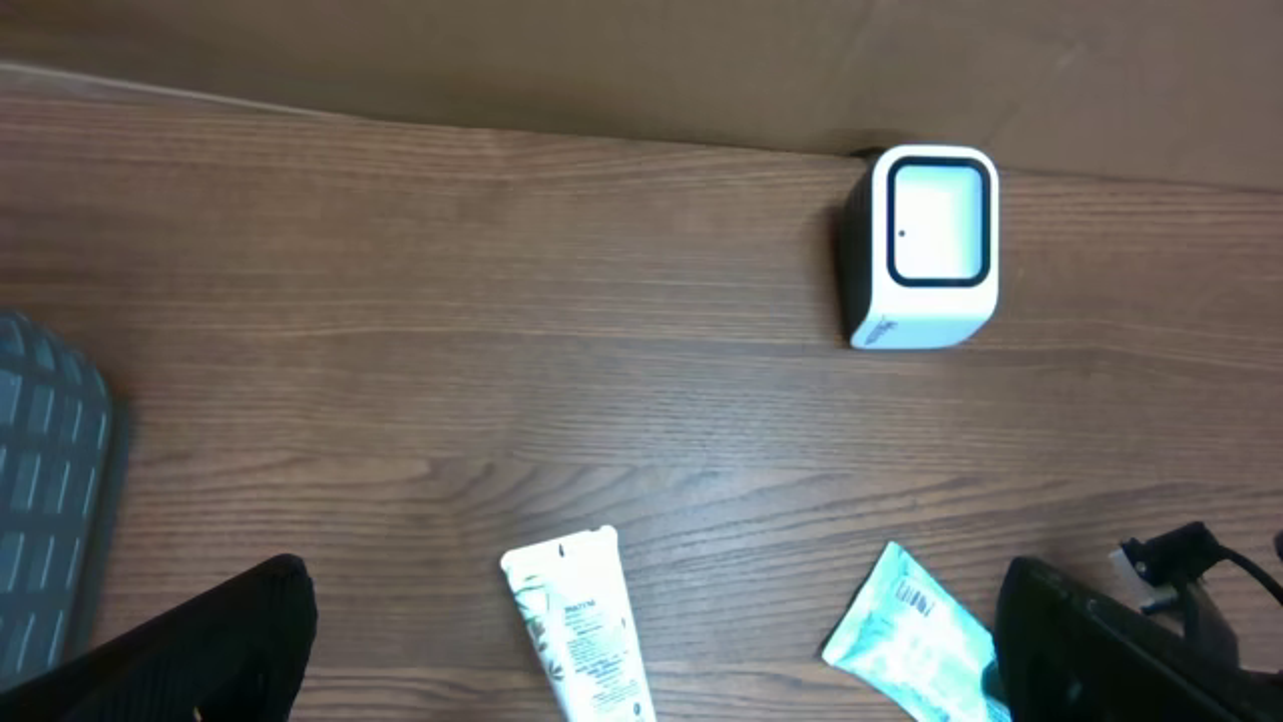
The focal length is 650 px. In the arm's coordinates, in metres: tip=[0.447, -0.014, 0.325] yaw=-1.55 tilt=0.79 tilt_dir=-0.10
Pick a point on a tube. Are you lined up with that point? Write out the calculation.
Tube: at (564, 572)
Where the gripper would land if it went straight down: (577, 585)
Gap right in the image ≈ -0.008 m
Gap up in the image ≈ 0.007 m
Image right, in the arm's axes = (cos(yaw), sin(yaw)) = (cos(-1.55), sin(-1.55)) = (0.021, -1.000)
Image up, in the arm's axes = (-sin(yaw), cos(yaw)) = (1.000, 0.021)
Move = gap right * image right + gap up * image up = -0.008 * (0.021, -1.000) + 0.007 * (1.000, 0.021) = (0.007, 0.008) m
Target = tip + move = (0.447, -0.014) + (0.007, 0.008) = (0.454, -0.006) m
Distance to move = sqrt(0.007^2 + 0.008^2) = 0.011 m
Lined up (within 0.02 m)? 0.011 < 0.02, so yes
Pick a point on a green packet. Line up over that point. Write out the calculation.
Green packet: at (911, 642)
Where the gripper would land if it went straight down: (577, 585)
Gap right in the image ≈ 0.214 m
Gap up in the image ≈ -0.033 m
Image right, in the arm's axes = (cos(yaw), sin(yaw)) = (cos(-1.55), sin(-1.55)) = (0.021, -1.000)
Image up, in the arm's axes = (-sin(yaw), cos(yaw)) = (1.000, 0.021)
Move = gap right * image right + gap up * image up = 0.214 * (0.021, -1.000) + (-0.033) * (1.000, 0.021) = (-0.029, -0.215) m
Target = tip + move = (0.447, -0.014) + (-0.029, -0.215) = (0.418, -0.229) m
Distance to move = sqrt((-0.029)^2 + (-0.215)^2) = 0.217 m
Lined up already (within 0.02 m)? 0.217 >= 0.02, so no
